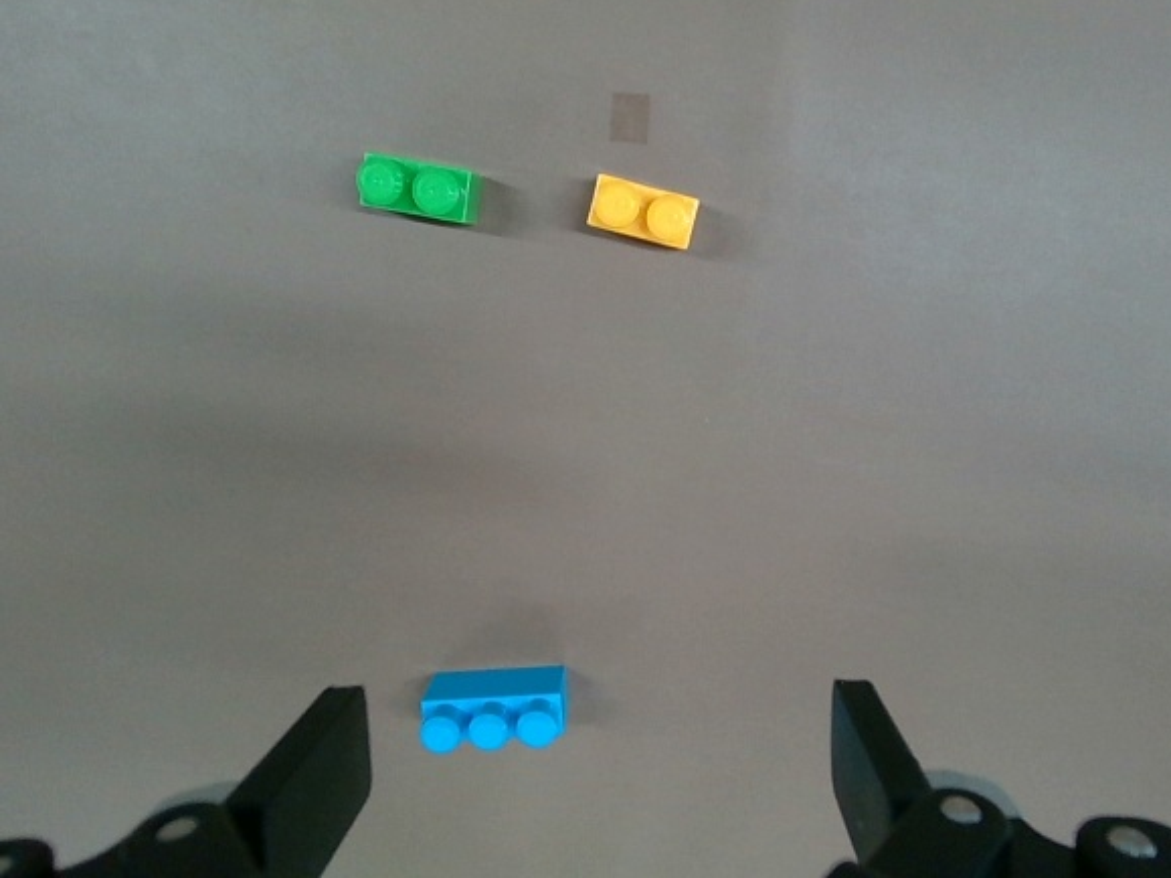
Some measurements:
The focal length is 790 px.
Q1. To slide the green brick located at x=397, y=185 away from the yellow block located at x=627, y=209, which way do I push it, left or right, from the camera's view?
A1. left

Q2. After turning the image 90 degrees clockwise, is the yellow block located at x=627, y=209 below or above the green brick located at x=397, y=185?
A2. below

